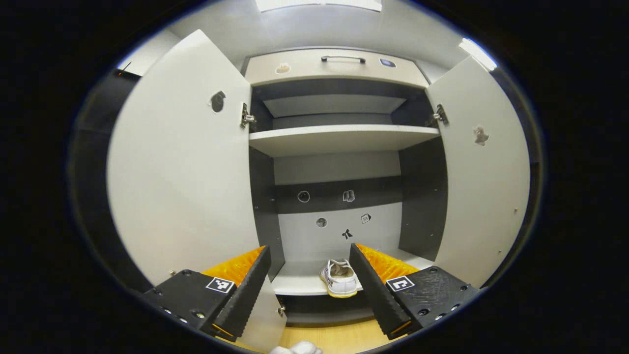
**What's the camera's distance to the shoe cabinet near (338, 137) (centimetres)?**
33.7

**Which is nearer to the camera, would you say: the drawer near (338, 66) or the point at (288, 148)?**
drawer near (338, 66)

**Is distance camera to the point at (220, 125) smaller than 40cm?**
Yes.

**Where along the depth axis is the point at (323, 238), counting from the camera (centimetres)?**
53.9

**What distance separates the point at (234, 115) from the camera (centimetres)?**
23.7

